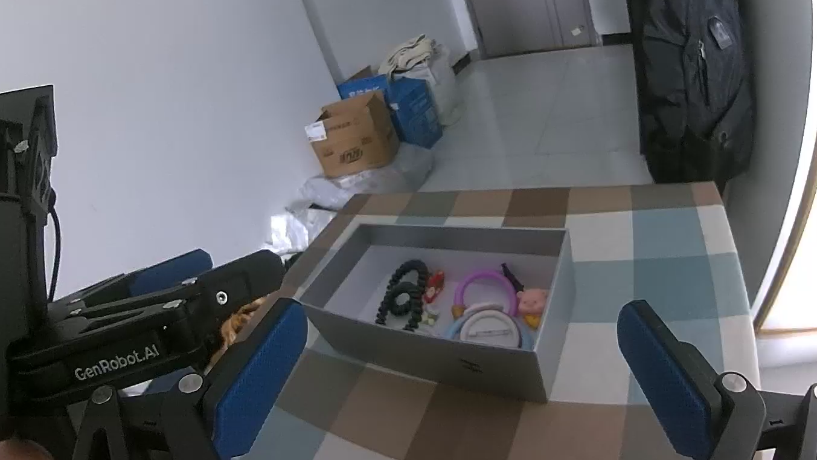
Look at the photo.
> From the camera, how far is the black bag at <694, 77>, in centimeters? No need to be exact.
That's 39 centimeters.
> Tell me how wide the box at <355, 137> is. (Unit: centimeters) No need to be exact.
Around 29 centimeters across.
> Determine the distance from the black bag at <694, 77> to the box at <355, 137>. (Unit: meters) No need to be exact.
My estimate is 1.05 meters.
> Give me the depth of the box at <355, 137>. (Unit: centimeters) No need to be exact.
The depth is 121 centimeters.
